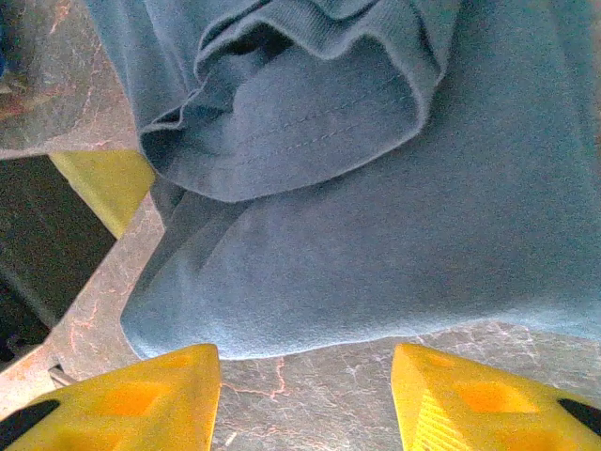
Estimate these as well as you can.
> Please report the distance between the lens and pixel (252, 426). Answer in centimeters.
It's roughly 28.3 cm from the lens.
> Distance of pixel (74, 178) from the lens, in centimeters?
Estimated at 13.3 cm.
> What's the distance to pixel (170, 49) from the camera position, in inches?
I'd say 6.6 in.
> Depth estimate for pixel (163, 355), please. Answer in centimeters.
Looks like 8.3 cm.
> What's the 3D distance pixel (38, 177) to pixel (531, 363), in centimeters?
Roughly 19.2 cm in a straight line.
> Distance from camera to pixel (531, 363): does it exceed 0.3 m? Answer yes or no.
No.
